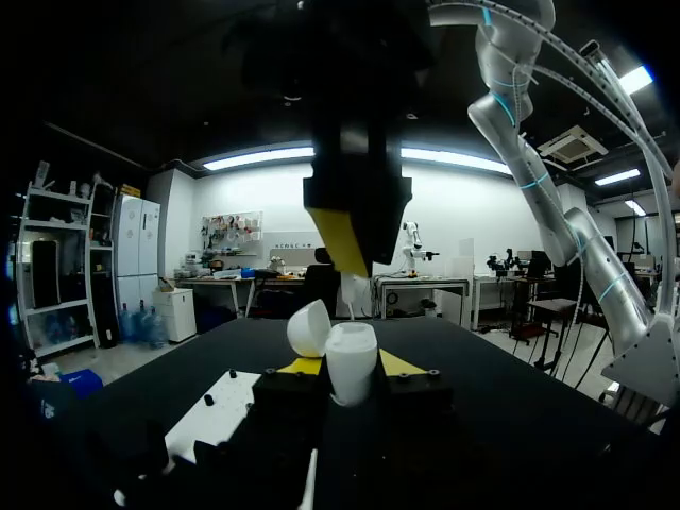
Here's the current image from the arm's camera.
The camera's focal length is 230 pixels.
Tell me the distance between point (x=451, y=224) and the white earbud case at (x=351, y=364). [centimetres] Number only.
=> 343.7
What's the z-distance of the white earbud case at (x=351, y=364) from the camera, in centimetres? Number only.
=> 8.7
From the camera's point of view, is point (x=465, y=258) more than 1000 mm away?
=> Yep
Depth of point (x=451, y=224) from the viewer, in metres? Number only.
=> 3.131
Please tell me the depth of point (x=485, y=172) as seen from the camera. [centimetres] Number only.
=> 319.4
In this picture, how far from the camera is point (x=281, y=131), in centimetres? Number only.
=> 272.9
